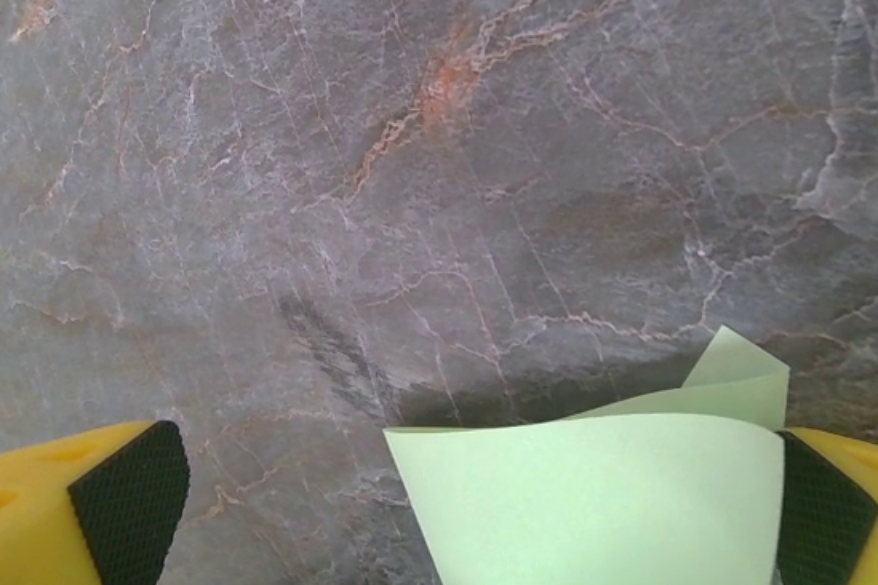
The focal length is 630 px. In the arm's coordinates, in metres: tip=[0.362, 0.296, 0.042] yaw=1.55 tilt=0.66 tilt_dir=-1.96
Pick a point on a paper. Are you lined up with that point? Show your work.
Paper: pixel (626, 510)
Going straight down, the gripper lands at: (554, 386)
Error right in the picture ≈ 0.016 m
Error up in the picture ≈ -0.017 m
Picture right, in the arm's axes = (cos(yaw), sin(yaw)) = (cos(1.55), sin(1.55)) = (0.021, 1.000)
Picture up, in the arm's axes = (-sin(yaw), cos(yaw)) = (-1.000, 0.021)
Move = error right · picture right + error up · picture up = 0.016 · (0.021, 1.000) + (-0.017) · (-1.000, 0.021) = (0.017, 0.016) m
Target = tip + move = (0.362, 0.296) + (0.017, 0.016) = (0.379, 0.312) m
Distance to move = √(0.017² + 0.016²) = 0.023 m
Lined up (within 0.02 m)? 0.023 ≥ 0.02, so no
